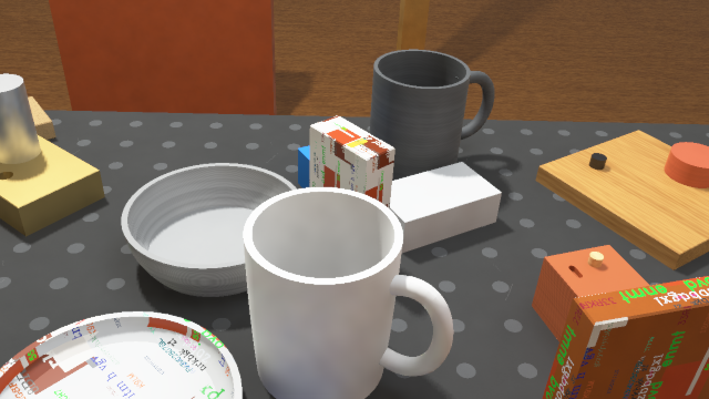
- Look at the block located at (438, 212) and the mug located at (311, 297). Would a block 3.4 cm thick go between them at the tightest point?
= yes
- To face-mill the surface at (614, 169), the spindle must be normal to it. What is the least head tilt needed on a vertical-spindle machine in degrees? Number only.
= 0
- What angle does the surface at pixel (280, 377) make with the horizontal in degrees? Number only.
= 87
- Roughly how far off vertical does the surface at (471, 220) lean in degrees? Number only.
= 0
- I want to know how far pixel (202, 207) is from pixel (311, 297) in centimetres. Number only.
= 21.2
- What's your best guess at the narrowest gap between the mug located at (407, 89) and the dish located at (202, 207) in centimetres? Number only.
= 9.0
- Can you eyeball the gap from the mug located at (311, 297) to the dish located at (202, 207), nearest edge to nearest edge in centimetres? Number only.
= 2.3
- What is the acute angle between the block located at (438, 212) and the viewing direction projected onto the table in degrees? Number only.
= 59
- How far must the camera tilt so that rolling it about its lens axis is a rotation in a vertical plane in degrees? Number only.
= 34
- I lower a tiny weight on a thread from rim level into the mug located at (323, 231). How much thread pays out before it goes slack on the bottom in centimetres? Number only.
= 9.0
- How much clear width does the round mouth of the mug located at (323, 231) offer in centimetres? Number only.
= 7.0
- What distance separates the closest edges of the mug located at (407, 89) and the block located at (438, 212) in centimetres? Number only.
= 1.1
